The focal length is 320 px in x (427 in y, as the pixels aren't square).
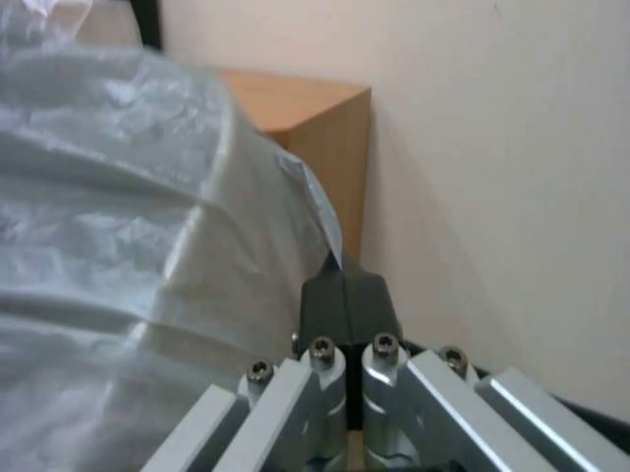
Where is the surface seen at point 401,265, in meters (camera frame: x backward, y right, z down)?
(-0.650, 0.177, 0.041)

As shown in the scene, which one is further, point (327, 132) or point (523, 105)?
point (523, 105)

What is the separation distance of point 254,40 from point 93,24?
10.91 inches

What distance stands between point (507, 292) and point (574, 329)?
0.12 metres

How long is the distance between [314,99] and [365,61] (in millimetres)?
187

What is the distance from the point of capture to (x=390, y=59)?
545 millimetres

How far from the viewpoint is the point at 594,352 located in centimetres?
55.6

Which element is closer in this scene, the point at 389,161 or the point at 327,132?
the point at 327,132

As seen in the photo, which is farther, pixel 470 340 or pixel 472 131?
pixel 470 340

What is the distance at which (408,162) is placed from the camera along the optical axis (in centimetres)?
58.5

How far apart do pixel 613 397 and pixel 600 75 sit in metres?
0.43

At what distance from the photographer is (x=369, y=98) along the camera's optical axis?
565 mm

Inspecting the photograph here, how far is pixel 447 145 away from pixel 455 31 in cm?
13.4

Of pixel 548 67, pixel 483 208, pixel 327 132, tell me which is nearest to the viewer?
pixel 327 132

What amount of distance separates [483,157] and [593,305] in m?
0.27

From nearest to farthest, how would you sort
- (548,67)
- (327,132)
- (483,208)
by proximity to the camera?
(327,132)
(548,67)
(483,208)

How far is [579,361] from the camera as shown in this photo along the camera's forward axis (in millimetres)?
570

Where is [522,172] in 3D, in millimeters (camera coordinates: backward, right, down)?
(-518, 340, -80)

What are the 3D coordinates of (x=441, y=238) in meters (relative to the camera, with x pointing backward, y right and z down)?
(-0.602, 0.240, 0.001)

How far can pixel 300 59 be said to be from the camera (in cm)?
60.6

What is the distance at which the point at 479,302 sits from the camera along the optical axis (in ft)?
2.00

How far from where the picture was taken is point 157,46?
2.302 ft

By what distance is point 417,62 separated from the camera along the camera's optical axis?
530 millimetres
